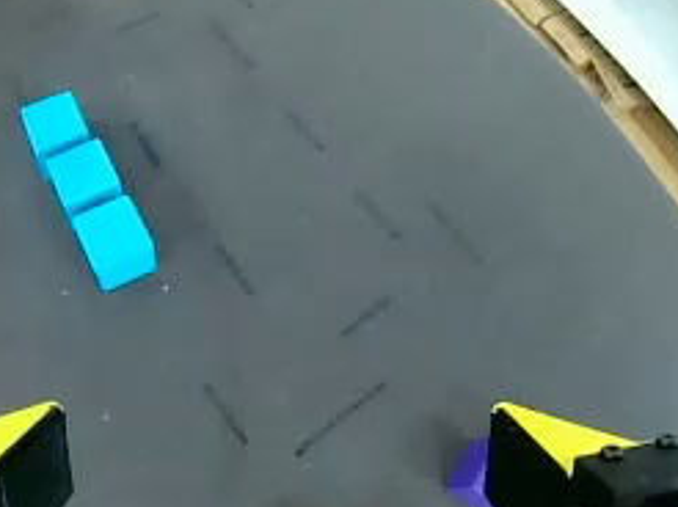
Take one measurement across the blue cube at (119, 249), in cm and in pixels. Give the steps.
Real size: about 3.8 cm
Edges: (99, 207), (134, 279)
Size in pixels = sqrt((134 - 99)^2 + (279 - 207)^2) = 80 px
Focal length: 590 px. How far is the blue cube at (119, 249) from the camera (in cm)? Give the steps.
Depth = focal length * real size / size in pixels = 590 * 3.8 / 80 = 28.0 cm
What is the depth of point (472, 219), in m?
0.33
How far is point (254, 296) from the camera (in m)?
0.29
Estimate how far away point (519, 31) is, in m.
0.41
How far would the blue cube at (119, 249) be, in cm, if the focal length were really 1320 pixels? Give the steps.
Depth = focal length * real size / size in pixels = 1320 * 3.8 / 80 = 62.7 cm
